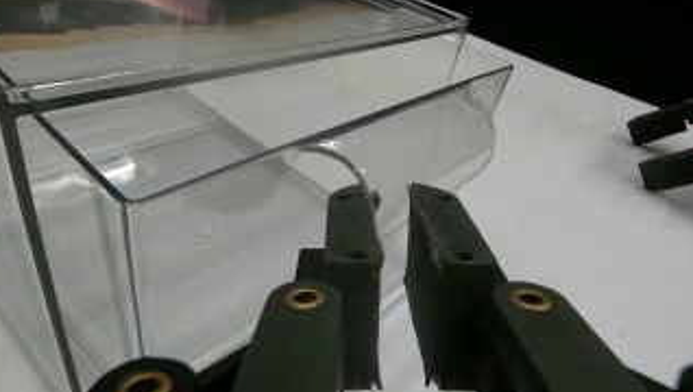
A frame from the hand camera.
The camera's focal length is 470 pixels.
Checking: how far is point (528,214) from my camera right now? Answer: 289 millimeters.
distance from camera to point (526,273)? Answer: 242 millimeters.
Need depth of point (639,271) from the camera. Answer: 264 millimeters.
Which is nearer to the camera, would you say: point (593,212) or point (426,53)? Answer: Point (426,53).
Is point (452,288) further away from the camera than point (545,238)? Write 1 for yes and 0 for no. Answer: 0
